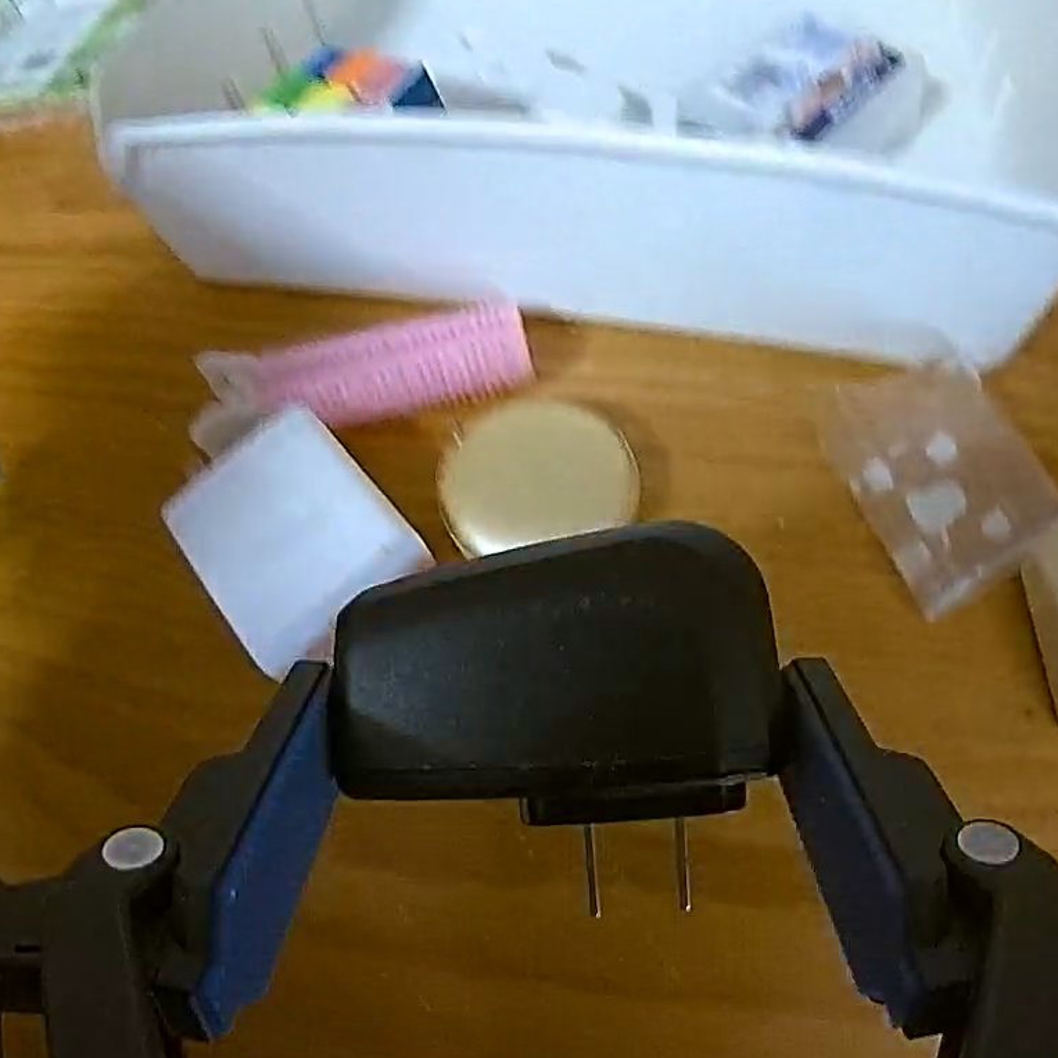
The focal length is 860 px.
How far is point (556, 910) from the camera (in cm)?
18.8
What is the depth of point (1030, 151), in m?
0.24
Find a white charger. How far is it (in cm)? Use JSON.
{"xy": [287, 529], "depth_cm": 21.1}
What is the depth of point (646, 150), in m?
0.19
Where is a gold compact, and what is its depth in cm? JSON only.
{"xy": [540, 476], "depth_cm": 22.9}
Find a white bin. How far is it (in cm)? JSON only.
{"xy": [620, 223], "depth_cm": 21.9}
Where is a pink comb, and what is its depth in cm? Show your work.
Location: (412, 355)
Endpoints: (206, 406), (526, 339)
Apparent span = √((526 - 206)² + (406 - 339)²) = 327 px
Physical span ≈ 9.7 cm
Distance from the camera = focal length · physical span / apparent span = 860 · 9.7 / 327 = 25.5 cm
